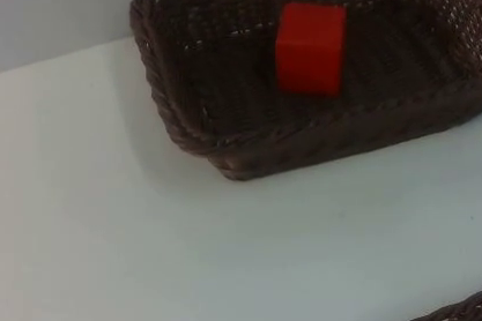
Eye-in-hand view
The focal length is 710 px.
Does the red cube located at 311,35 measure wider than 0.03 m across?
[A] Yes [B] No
A
